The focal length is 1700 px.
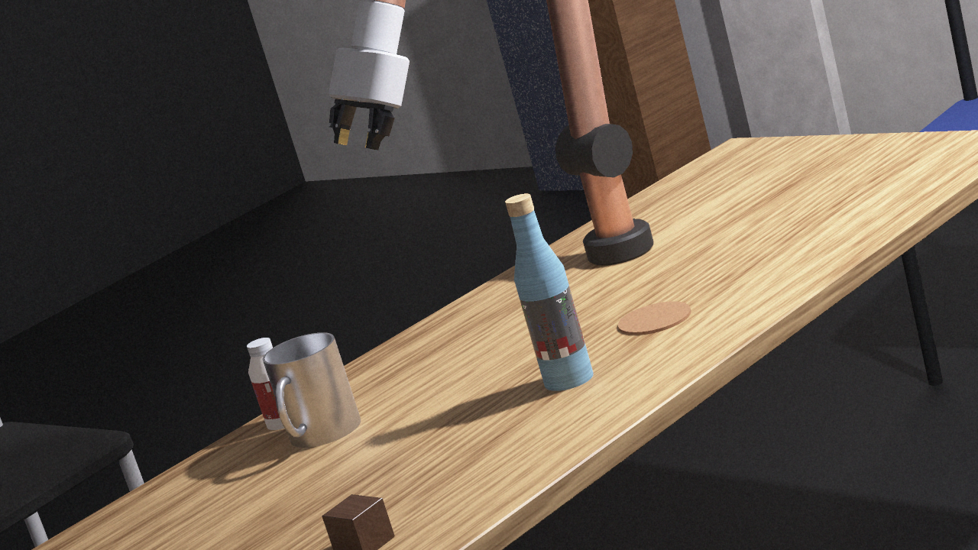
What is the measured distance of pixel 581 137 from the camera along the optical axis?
2347mm

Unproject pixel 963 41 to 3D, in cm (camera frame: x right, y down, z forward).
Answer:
(95.8, -47.1, 343.8)

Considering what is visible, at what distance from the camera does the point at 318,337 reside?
2.087m

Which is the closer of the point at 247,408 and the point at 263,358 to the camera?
the point at 263,358

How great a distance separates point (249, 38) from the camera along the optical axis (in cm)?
639.6

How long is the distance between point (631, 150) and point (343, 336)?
7.858ft

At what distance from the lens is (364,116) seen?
6256 mm

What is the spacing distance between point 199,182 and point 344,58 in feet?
13.655

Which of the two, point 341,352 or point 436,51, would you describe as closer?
point 341,352

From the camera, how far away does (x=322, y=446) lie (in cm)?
203.8

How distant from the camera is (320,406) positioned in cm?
203.0

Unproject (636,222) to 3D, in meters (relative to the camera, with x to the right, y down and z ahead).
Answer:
(0.210, -0.074, 2.420)

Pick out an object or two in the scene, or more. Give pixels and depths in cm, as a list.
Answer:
- mug (312,389): 202.2 cm
- cube (358,524): 170.9 cm

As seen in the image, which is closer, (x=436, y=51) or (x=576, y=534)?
(x=576, y=534)

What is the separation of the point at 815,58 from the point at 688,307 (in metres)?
2.804

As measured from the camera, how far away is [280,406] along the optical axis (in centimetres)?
199.5

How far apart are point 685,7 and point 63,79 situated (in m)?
2.125

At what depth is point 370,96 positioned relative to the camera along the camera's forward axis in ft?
6.879
